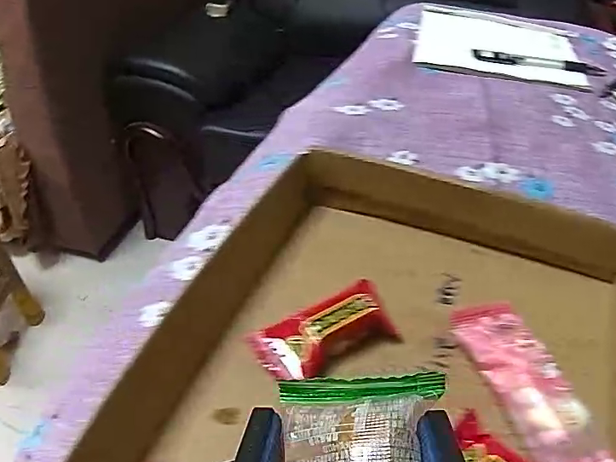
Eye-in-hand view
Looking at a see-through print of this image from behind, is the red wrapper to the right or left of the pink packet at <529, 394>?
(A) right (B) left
A
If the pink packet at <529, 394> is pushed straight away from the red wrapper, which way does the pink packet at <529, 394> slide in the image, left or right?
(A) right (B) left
A
